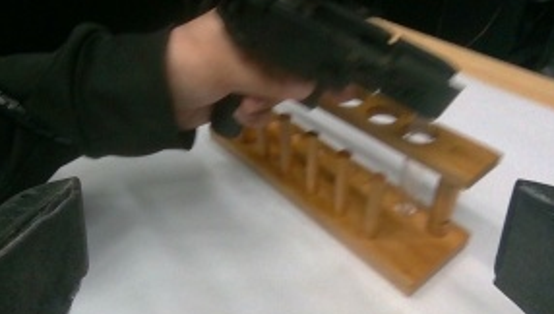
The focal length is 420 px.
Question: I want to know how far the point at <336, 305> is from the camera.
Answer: 0.278 meters

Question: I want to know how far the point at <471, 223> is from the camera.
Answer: 0.332 meters

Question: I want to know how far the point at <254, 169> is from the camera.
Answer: 0.375 meters

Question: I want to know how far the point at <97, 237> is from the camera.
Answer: 0.330 meters

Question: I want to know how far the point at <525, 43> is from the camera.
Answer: 1.548 meters

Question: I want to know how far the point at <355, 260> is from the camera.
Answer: 0.307 meters

